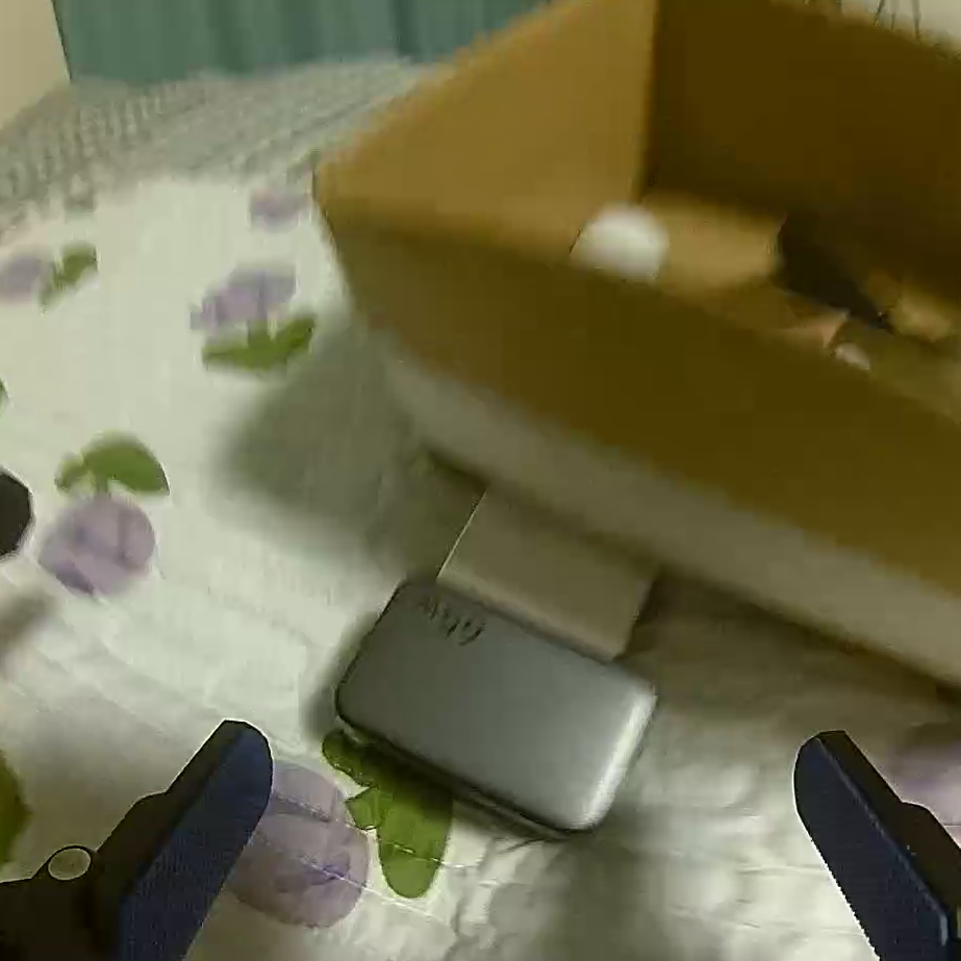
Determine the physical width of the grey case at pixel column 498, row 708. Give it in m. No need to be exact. About 0.04m.
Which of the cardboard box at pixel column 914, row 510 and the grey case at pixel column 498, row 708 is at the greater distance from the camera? The grey case.
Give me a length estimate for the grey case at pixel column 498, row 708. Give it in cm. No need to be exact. About 7cm.
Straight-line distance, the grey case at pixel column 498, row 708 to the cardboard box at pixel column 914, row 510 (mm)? About 93mm.
